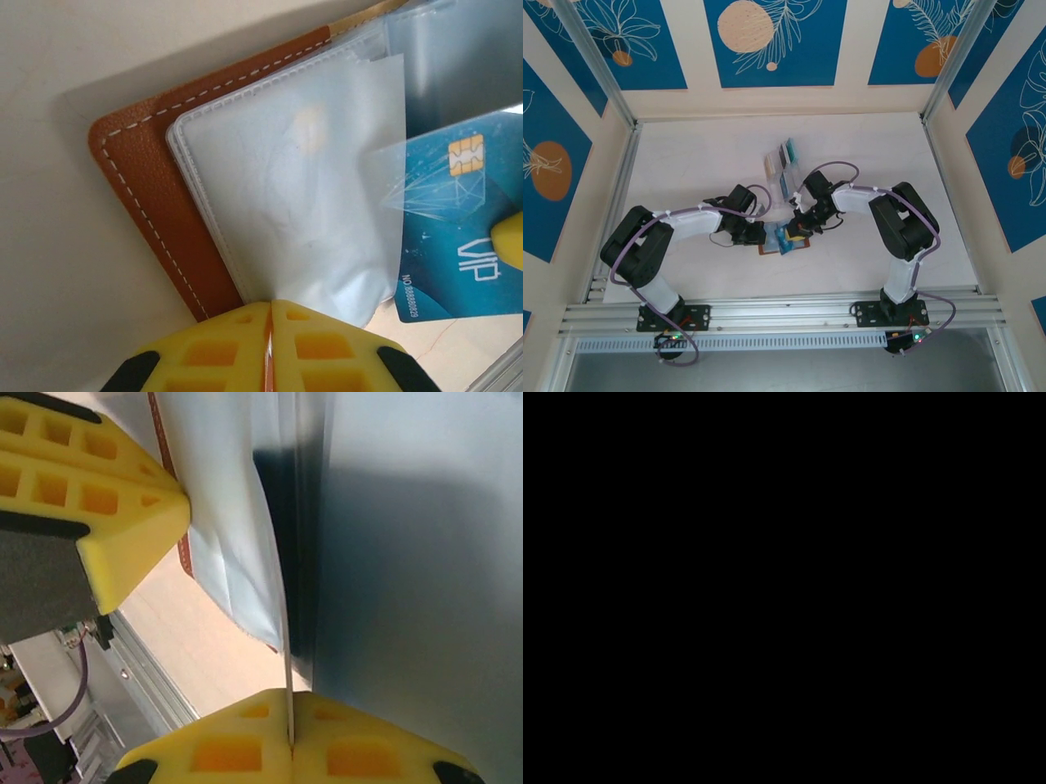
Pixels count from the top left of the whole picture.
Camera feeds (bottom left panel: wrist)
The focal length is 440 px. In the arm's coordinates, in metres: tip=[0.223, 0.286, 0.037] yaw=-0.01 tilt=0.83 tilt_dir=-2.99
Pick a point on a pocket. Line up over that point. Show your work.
Pocket: at (492, 564)
Spot straight below the gripper: (365, 656)
Error right in the image ≈ 0.022 m
Error up in the image ≈ 0.038 m
Image right, in the arm's axes = (cos(yaw), sin(yaw)) = (cos(-0.01), sin(-0.01)) = (1.000, -0.010)
Image up, in the arm's axes = (-sin(yaw), cos(yaw)) = (0.010, 1.000)
Move = error right × image right + error up × image up = 0.022 × (1.000, -0.010) + 0.038 × (0.010, 1.000) = (0.022, 0.038) m
Goal = tip + move = (0.223, 0.286) + (0.022, 0.038) = (0.245, 0.324) m
Distance to move = √(0.022² + 0.038²) = 0.044 m
Lined up already (within 0.02 m)? 0.044 ≥ 0.02, so no
